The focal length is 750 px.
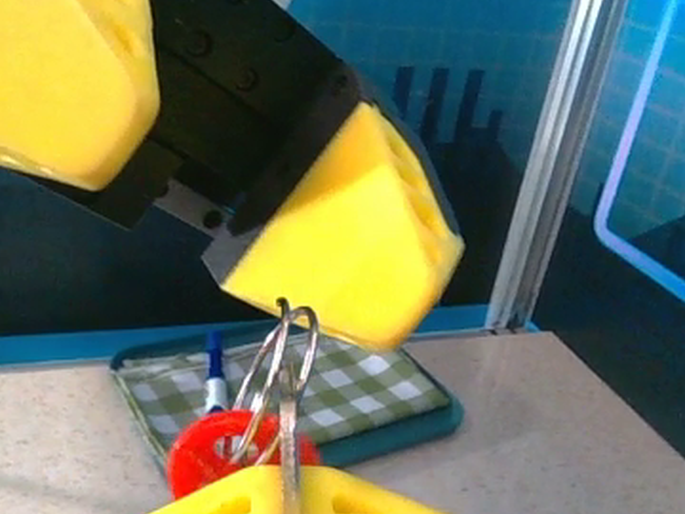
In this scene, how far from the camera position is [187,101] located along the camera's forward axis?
7.03 inches

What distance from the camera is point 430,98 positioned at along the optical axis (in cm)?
82.0

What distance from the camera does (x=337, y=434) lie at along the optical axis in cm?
69.1

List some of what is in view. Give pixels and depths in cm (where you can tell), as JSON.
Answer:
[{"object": "thin silvery wire keyring", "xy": [286, 347]}, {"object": "keys", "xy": [293, 474], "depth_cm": 8.2}]

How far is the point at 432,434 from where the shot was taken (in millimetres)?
723

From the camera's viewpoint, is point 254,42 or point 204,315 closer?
point 254,42

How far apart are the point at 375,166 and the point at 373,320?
3.7 centimetres

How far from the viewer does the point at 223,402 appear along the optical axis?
0.684 meters

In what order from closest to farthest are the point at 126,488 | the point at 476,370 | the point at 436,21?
1. the point at 126,488
2. the point at 436,21
3. the point at 476,370

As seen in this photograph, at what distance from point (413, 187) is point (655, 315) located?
2.298ft

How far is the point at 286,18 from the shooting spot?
0.177 m

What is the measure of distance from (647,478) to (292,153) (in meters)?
0.657

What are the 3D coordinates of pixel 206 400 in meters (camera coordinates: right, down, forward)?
(-0.129, 0.135, 0.702)

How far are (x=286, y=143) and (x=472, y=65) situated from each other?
2.193 feet

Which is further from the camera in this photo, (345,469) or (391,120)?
(345,469)

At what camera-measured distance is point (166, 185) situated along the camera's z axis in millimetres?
186

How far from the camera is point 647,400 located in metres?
0.808

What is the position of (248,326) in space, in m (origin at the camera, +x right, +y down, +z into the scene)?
(-0.104, 0.075, 0.813)
